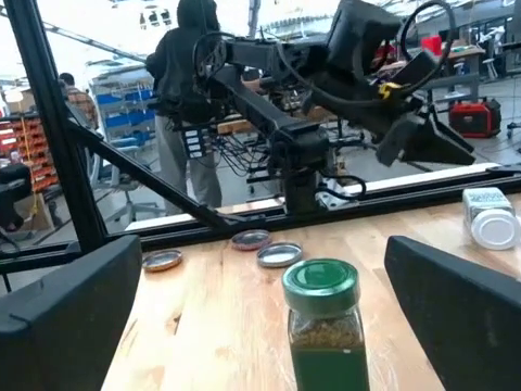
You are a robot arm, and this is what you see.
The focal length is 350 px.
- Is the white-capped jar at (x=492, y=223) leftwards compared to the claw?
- nope
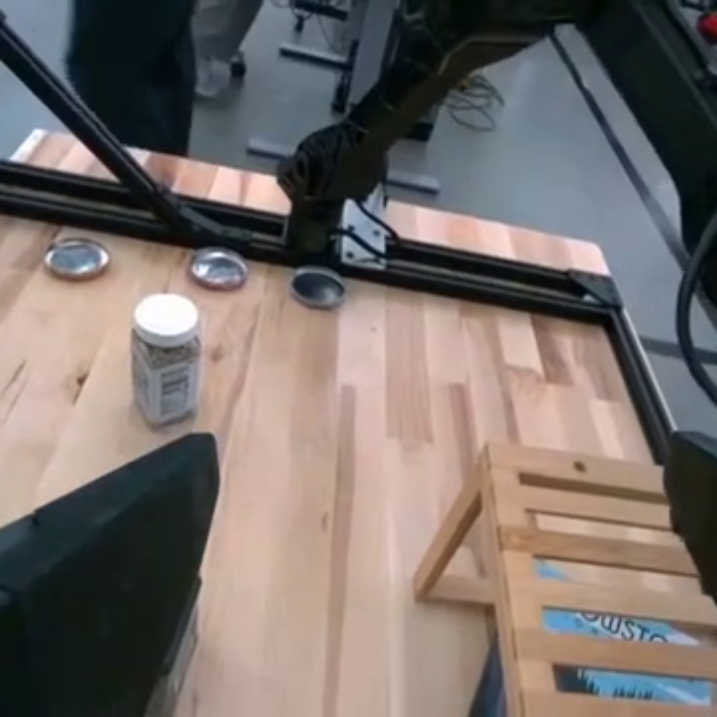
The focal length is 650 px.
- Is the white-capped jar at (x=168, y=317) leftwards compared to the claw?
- yep
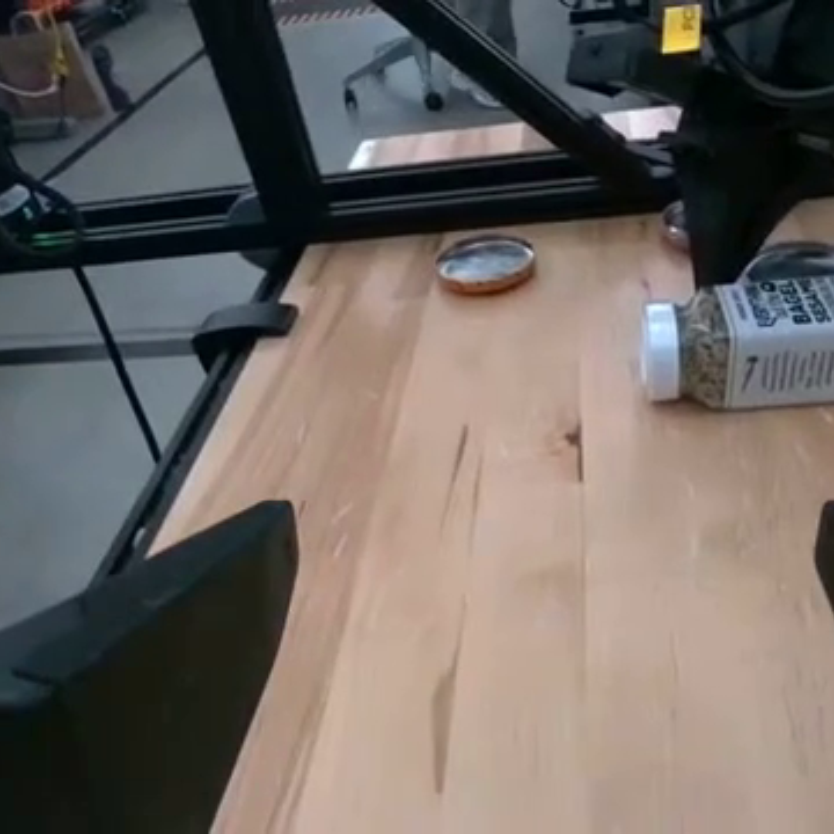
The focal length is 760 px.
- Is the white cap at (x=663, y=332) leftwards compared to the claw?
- nope
